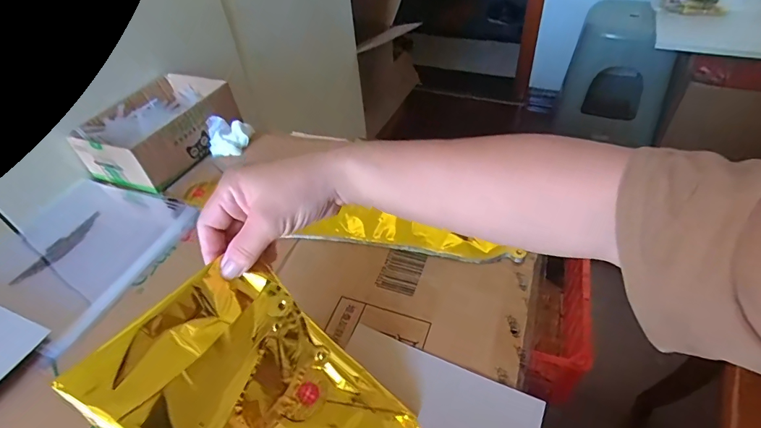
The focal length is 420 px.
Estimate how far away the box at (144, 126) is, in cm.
59.1
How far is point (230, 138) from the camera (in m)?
0.572
